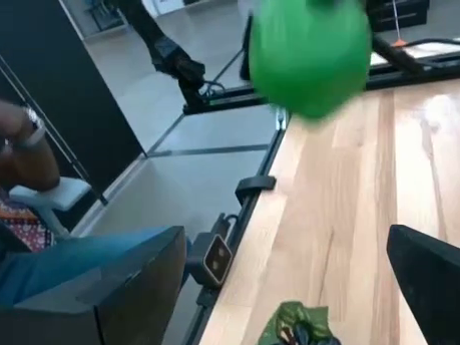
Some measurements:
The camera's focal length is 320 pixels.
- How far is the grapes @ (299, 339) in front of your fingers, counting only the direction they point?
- 10.0 centimeters.
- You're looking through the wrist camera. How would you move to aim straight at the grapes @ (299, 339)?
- Right by 2.4 centimeters / down by 15.1 centimeters.
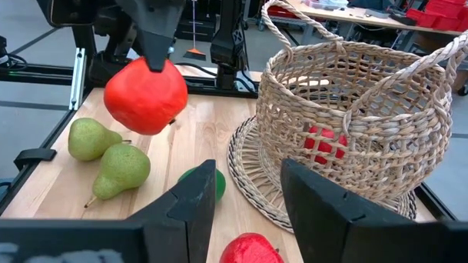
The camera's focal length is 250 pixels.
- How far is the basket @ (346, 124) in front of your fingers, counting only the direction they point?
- 19.4 centimeters.
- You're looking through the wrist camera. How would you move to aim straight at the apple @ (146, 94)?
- Left by 7.6 centimeters / up by 0.7 centimeters.
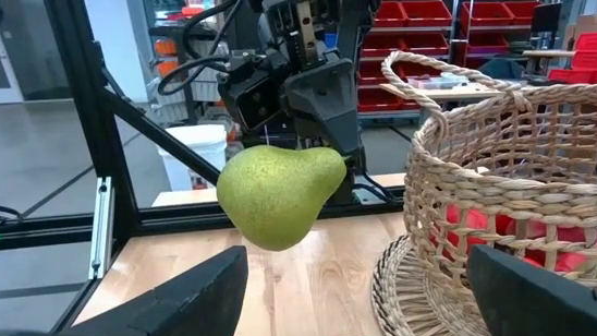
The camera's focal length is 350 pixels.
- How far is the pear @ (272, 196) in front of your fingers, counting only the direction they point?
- 11.9 centimeters.
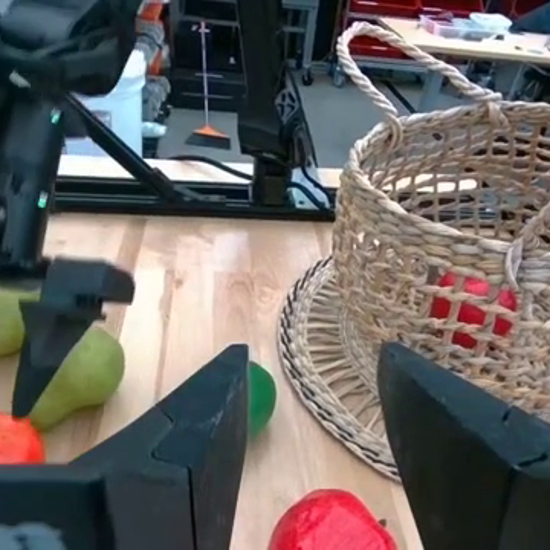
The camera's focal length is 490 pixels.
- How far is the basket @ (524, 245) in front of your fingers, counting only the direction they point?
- 19.3 centimeters.
